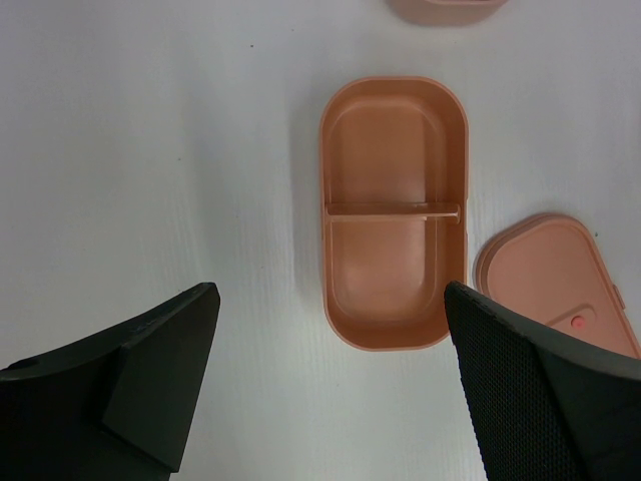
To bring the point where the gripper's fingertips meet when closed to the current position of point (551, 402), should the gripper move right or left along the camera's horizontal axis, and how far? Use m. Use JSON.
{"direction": "right", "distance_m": 0.043}

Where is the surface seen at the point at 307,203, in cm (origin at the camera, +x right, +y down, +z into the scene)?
(-1.4, -2.9, 30.5)

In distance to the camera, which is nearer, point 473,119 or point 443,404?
point 473,119

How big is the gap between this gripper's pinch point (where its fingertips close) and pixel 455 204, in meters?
0.171

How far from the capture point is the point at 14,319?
302 millimetres

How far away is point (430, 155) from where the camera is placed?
11.89 inches

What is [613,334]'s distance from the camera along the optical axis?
324mm

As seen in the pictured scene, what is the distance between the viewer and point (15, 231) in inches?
11.61

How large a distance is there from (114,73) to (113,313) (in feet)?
0.597

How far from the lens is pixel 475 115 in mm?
305

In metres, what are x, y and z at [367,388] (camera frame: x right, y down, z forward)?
(0.035, 0.123, 0.326)

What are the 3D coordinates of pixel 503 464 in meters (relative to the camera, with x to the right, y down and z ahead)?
(0.046, 0.057, 0.099)

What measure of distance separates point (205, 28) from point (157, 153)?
9.9 centimetres

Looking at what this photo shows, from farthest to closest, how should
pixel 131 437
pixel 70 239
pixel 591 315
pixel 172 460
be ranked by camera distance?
pixel 591 315 > pixel 70 239 > pixel 172 460 > pixel 131 437

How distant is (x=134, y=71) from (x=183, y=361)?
25.4cm

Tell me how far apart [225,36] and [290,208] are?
0.136 metres

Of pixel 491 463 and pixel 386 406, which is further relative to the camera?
pixel 386 406

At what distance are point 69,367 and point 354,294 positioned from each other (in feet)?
0.823

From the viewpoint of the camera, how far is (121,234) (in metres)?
0.300

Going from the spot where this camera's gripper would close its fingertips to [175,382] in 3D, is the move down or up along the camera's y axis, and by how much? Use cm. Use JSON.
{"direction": "down", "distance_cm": 2.1}

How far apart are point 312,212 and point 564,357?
0.240 metres

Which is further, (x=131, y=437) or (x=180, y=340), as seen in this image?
(x=180, y=340)

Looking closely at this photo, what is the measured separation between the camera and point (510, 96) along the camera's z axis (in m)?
0.305

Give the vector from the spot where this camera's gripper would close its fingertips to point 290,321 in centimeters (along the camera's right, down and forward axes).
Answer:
(-2.9, 4.5, 16.6)

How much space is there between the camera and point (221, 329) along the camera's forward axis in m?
0.312

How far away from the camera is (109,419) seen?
0.080m

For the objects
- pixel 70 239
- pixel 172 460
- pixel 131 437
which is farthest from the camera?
pixel 70 239
